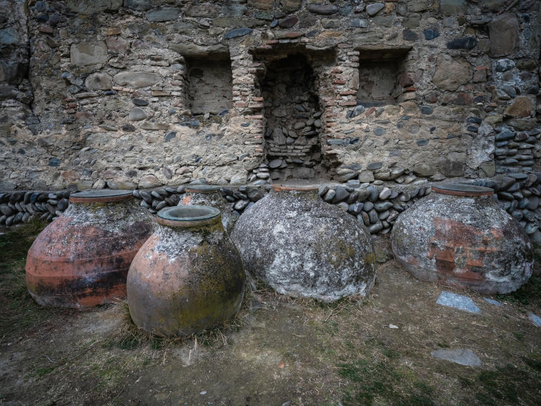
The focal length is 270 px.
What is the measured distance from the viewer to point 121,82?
4.24 m

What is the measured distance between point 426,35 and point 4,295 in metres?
6.36

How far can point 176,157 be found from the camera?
4.40 m

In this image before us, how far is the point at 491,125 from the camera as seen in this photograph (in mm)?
4352

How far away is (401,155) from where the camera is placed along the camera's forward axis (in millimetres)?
4388

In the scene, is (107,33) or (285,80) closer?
(107,33)

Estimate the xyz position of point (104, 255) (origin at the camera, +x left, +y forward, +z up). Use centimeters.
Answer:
(150, 249, -48)

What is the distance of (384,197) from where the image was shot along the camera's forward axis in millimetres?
4211

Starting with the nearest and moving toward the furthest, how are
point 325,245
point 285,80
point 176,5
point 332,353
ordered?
1. point 332,353
2. point 325,245
3. point 176,5
4. point 285,80

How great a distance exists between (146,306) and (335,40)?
14.1 ft

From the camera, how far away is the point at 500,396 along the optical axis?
1.68 meters

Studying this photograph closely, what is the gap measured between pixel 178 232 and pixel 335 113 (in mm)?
3225

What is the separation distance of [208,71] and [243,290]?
3868 mm

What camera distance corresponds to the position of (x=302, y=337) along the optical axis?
2176 mm

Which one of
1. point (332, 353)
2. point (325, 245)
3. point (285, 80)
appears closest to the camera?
point (332, 353)

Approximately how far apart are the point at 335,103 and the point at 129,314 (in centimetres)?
386

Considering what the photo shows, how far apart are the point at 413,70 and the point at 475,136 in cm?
145

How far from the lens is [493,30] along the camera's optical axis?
4.19 metres

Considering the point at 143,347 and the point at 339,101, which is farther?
the point at 339,101

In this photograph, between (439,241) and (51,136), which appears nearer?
(439,241)

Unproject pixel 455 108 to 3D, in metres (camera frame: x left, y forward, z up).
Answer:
(-2.94, 4.31, 1.51)

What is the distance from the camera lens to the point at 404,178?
14.6ft

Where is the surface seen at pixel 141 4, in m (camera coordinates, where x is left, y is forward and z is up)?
(1.93, 4.11, 2.98)
